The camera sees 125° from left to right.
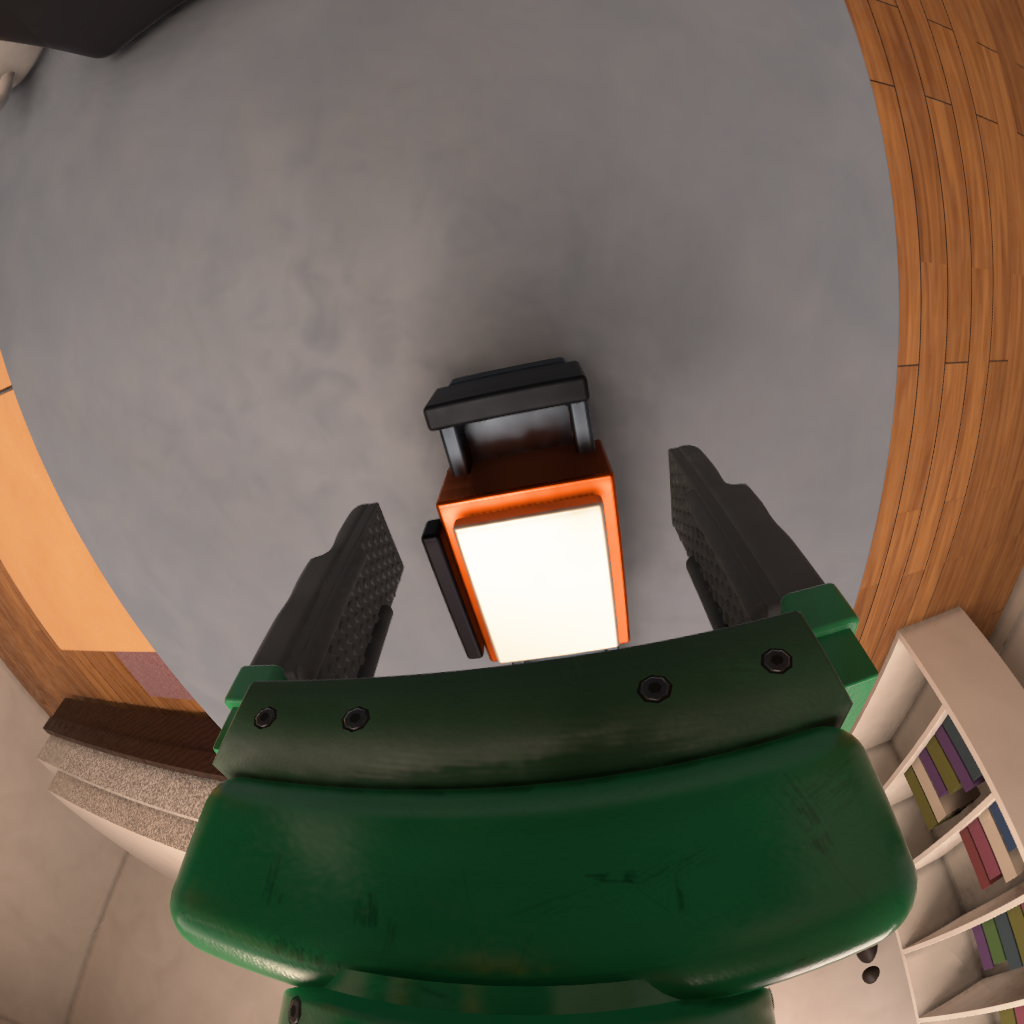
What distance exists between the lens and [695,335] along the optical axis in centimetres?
18.3

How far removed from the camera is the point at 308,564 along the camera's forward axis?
0.125m

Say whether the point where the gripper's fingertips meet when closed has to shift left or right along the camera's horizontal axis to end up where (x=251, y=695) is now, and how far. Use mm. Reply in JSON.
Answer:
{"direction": "left", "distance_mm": 51}

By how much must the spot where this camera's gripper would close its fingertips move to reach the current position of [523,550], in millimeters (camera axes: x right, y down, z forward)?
(-1, 14, 21)

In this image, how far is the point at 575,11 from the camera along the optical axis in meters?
0.111

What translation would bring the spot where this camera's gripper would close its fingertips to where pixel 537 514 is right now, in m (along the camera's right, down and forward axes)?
(0.004, 0.001, 0.014)

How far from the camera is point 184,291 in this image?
0.173 m

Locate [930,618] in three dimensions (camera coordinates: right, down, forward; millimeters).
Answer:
(1575, 401, 1239)

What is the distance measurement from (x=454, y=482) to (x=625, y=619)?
0.315ft

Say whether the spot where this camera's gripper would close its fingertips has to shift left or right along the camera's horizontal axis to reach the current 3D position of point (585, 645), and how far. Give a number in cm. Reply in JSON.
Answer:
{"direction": "right", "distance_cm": 2.7}

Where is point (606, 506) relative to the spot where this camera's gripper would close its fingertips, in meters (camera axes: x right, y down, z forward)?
(0.030, -0.002, 0.020)

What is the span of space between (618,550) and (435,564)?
0.072 metres

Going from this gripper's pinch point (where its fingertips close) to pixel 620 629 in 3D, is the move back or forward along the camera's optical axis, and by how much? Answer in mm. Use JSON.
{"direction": "forward", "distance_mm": 52}

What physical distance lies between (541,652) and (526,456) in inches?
3.39

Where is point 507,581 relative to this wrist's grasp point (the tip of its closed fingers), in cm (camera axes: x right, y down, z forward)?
(-0.7, 2.7, 2.9)

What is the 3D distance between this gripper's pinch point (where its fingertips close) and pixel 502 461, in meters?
0.048

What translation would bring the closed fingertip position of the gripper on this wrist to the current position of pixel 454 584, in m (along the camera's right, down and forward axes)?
(-0.028, 0.029, 0.033)

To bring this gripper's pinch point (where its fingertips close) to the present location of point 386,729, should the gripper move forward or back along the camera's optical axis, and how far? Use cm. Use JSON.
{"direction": "back", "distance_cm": 9.3}

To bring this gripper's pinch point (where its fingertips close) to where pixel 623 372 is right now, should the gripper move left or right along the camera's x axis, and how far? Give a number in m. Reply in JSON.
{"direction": "right", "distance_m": 0.043}

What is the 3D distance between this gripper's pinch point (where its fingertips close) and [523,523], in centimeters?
1.6
